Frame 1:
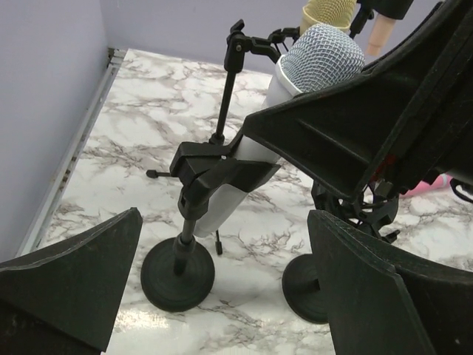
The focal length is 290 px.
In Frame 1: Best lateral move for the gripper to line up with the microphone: right.
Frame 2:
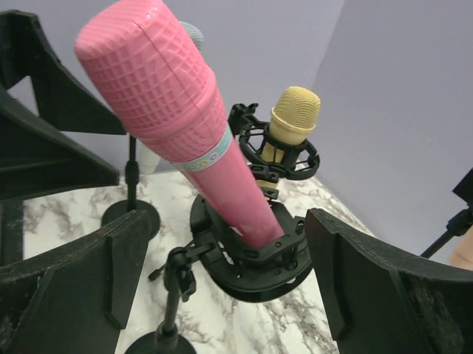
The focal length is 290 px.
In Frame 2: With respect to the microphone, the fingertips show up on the right side of the frame.
